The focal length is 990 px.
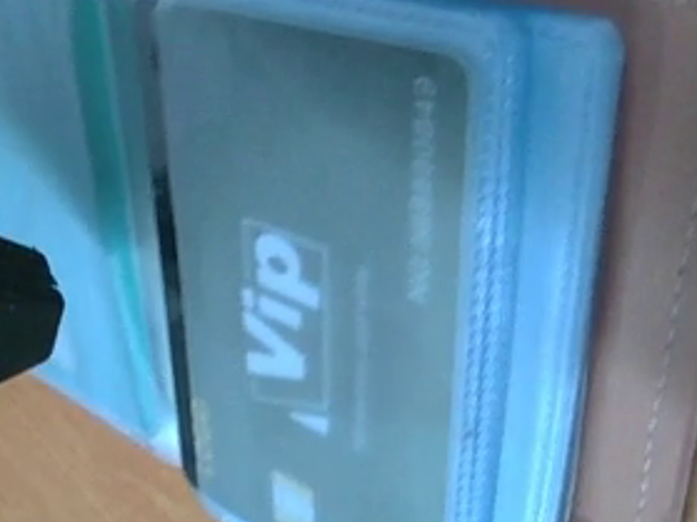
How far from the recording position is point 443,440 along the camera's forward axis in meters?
0.126

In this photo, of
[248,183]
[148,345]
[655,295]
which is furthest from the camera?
[148,345]

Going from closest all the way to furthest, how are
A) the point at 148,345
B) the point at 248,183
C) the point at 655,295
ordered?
1. the point at 655,295
2. the point at 248,183
3. the point at 148,345

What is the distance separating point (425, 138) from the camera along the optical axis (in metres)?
0.109

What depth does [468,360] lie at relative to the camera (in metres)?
0.118

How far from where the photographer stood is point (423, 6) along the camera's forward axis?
0.104 m

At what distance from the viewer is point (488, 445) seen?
122mm

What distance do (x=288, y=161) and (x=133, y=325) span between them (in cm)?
5.7

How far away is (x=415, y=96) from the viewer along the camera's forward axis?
0.354 feet

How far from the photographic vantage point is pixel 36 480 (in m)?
0.247

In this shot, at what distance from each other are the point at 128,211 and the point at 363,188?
0.165ft

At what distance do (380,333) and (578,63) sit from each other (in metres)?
0.044

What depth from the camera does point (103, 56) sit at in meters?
0.143

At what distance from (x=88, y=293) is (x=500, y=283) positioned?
8.8 cm

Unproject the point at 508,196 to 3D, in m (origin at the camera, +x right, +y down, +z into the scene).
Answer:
(0.016, -0.007, 0.106)

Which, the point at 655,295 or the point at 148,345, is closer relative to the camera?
the point at 655,295

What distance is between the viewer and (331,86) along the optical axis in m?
0.115

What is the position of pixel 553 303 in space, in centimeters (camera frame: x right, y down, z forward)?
(2.1, 0.5, 10.8)

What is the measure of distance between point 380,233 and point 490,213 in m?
0.016

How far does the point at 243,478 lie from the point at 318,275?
46 mm

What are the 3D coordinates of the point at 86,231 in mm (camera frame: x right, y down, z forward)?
(-45, -5, 165)

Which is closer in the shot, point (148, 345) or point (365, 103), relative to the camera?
point (365, 103)

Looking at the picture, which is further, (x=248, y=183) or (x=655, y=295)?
(x=248, y=183)
